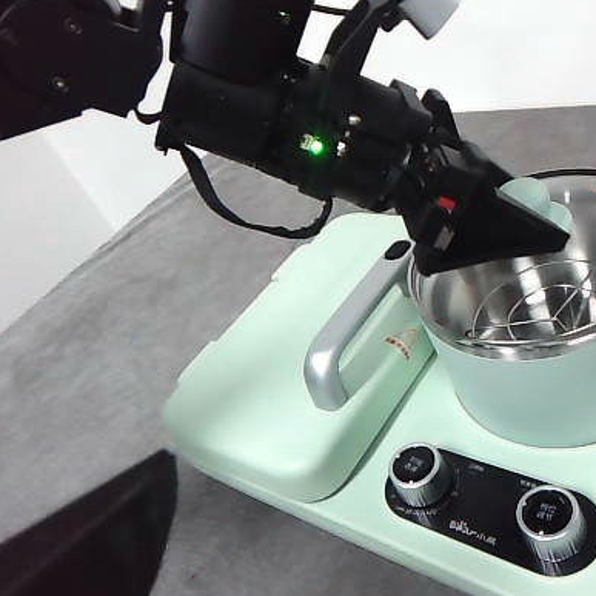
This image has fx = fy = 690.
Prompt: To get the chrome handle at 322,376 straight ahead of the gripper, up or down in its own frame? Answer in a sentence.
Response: For pointing at the chrome handle at 322,376, the required vertical shift in the gripper's own frame is down.

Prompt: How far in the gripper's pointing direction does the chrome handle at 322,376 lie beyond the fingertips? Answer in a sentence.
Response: Along the gripper's pointing direction, the chrome handle at 322,376 lies ahead of the fingertips by 28.7 cm.

